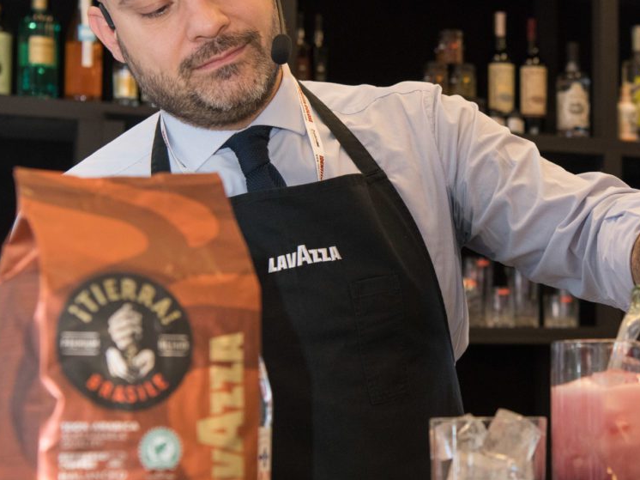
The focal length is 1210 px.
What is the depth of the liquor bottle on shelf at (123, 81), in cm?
278.1
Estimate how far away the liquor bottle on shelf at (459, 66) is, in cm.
322.3
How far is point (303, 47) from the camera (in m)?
3.092
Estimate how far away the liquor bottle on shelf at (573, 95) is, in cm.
318.2
